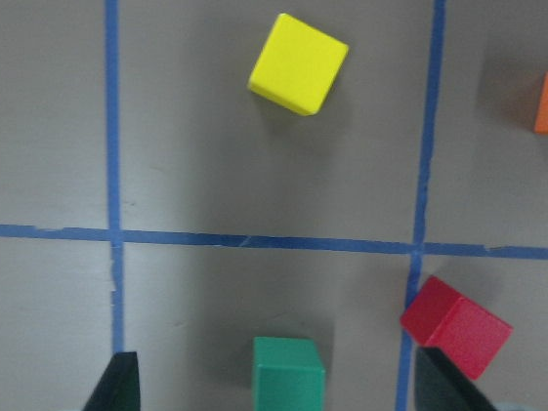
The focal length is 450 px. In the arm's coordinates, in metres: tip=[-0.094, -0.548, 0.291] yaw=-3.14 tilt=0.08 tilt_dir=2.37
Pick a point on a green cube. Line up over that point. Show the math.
Green cube: pixel (288, 370)
Where the gripper would land: (236, 218)
Offset right in the picture ≈ 0.035 m
Offset up in the picture ≈ -0.103 m
Picture right, in the arm's axes = (cos(yaw), sin(yaw)) = (cos(-3.14), sin(-3.14)) = (-1.000, -0.002)
Picture up, in the arm's axes = (-sin(yaw), cos(yaw)) = (0.002, -1.000)
Move = offset right · picture right + offset up · picture up = 0.035 · (-1.000, -0.002) + (-0.103) · (0.002, -1.000) = (-0.035, 0.103) m
New position = tip + move = (-0.094, -0.548) + (-0.035, 0.103) = (-0.129, -0.445) m
Distance to move = √((-0.035)² + 0.103²) = 0.109 m
Lined up before moving (within 0.02 m)? 0.109 ≥ 0.02, so no
